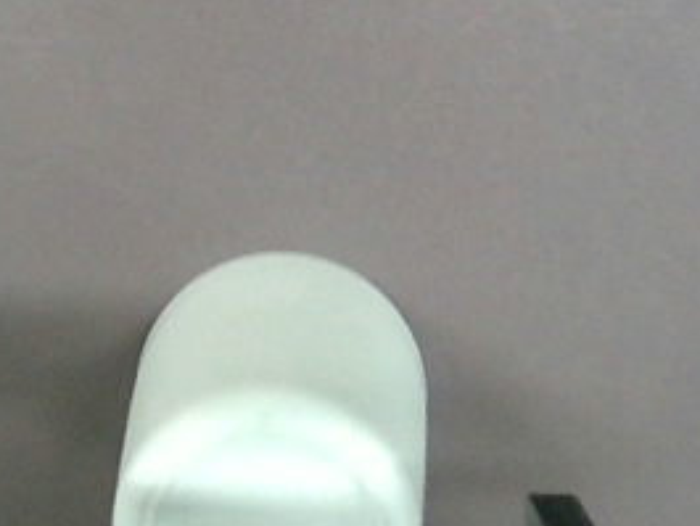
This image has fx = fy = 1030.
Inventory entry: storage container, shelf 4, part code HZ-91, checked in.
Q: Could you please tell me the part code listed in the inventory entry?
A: HZ-91
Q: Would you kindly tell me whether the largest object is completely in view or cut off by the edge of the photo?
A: It is cut off by the bottom edge of the photo.
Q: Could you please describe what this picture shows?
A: A pale, greenish-white object with a rounded end rests against a plain grey surface, with a small dark shape at the lower right edge.
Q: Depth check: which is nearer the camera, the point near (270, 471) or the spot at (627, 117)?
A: The point near (270, 471)
